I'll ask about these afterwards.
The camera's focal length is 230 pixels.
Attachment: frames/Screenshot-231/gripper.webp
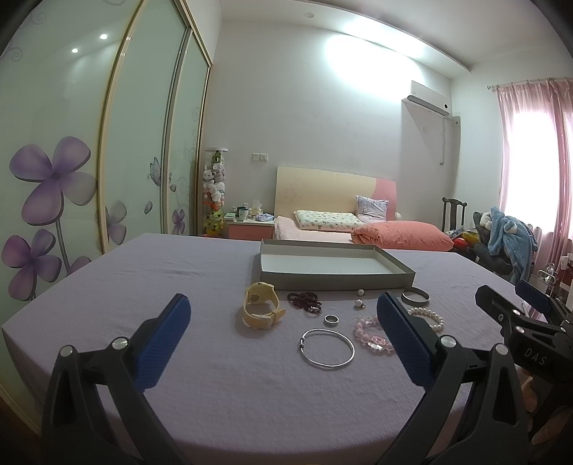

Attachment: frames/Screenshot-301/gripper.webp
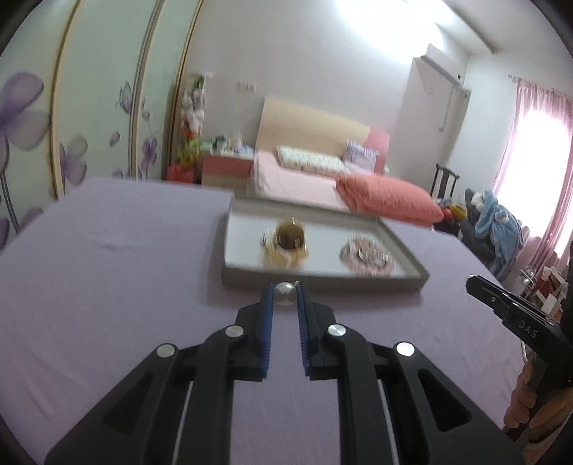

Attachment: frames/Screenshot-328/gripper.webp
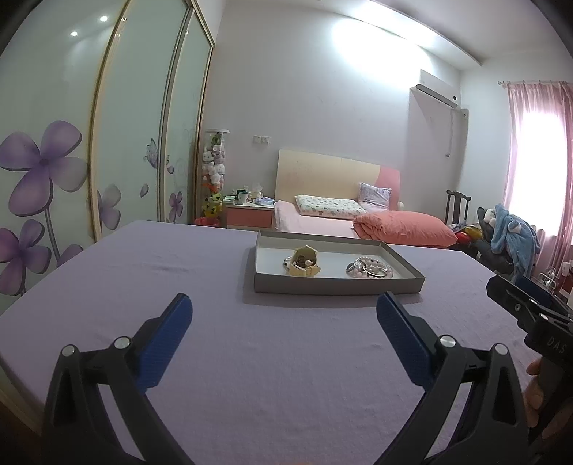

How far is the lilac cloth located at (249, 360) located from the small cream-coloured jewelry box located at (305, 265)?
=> 24.0 cm.
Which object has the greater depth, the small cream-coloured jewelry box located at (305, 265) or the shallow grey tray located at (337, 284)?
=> The small cream-coloured jewelry box.
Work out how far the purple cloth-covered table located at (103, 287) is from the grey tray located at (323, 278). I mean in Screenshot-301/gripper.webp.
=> 27.1 cm.
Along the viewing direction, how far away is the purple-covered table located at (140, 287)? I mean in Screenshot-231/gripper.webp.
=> 33.4 cm.
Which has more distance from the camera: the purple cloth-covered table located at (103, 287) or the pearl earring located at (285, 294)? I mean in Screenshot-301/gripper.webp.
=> The purple cloth-covered table.
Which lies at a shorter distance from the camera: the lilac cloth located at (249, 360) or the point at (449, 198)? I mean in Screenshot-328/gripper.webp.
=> The lilac cloth located at (249, 360).
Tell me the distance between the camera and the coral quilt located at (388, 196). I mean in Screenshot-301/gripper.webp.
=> 128.1 cm.
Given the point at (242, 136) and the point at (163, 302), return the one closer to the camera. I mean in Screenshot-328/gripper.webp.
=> The point at (163, 302).
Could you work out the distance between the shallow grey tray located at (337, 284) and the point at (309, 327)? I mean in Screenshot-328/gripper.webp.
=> 9.7 cm.
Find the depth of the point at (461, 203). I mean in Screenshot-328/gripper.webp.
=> 226.0 cm.
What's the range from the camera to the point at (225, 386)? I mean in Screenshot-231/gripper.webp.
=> 18.1 cm.
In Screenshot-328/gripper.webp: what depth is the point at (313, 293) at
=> 35.3 cm.
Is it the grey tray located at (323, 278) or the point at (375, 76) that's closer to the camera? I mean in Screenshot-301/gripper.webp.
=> The grey tray located at (323, 278).
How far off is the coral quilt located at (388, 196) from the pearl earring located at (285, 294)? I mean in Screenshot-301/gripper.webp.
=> 134.6 cm.
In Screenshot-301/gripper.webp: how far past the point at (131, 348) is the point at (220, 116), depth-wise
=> 179.5 cm.
